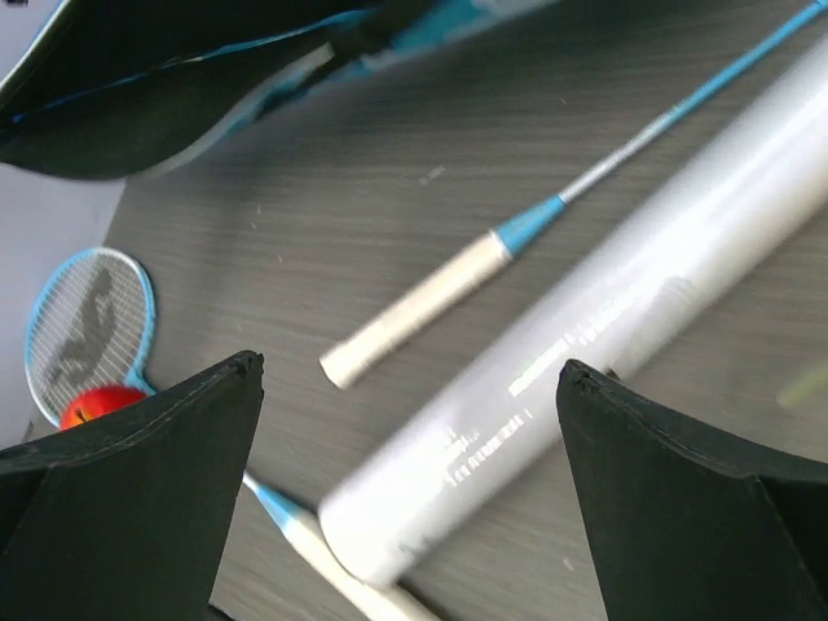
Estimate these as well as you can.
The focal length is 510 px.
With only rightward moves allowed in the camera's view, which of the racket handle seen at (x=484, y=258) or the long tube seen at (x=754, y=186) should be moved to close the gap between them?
the racket handle

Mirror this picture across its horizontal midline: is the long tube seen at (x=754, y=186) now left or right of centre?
right

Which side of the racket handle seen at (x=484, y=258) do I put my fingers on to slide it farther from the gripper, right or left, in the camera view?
left

